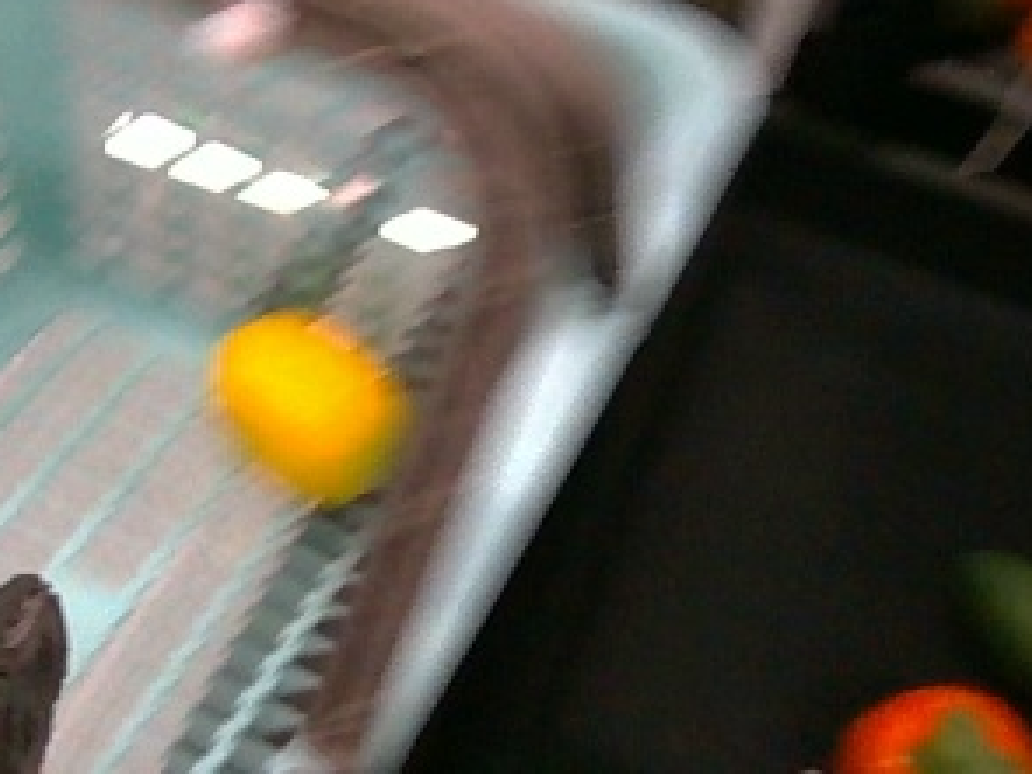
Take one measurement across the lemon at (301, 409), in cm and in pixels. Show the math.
True size ≈ 5.6 cm
Edges: (254, 457), (363, 348)
Size in the image = √((363 - 254)² + (457 - 348)²) = 154 px
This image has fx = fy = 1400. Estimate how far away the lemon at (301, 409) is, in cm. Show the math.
Distance from the camera = focal length · true size / size in the image = 1400 · 5.6 / 154 = 50.9 cm
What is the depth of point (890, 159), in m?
0.836
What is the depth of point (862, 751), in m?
0.607
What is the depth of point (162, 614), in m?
0.487
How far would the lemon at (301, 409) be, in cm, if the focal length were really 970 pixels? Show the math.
Distance from the camera = focal length · true size / size in the image = 970 · 5.6 / 154 = 35.3 cm
